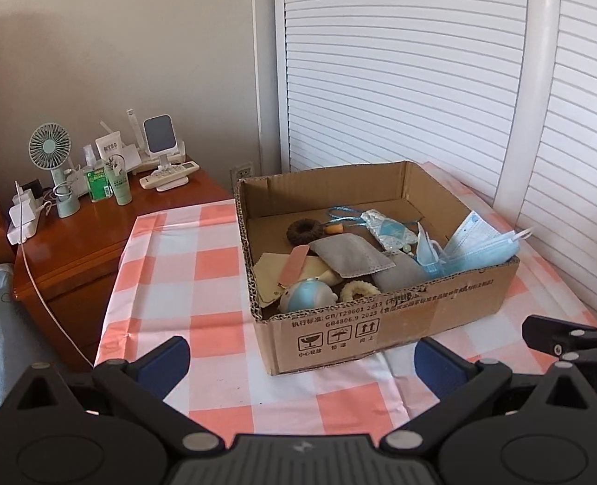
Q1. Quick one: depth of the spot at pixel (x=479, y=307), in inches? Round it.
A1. 12

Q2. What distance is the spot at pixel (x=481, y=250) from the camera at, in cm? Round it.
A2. 31

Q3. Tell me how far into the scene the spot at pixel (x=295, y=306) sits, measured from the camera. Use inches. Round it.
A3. 11

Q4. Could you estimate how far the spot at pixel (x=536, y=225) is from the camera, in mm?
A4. 457

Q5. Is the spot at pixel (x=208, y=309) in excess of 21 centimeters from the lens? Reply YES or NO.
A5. YES

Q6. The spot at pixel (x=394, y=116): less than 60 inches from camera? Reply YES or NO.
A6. YES

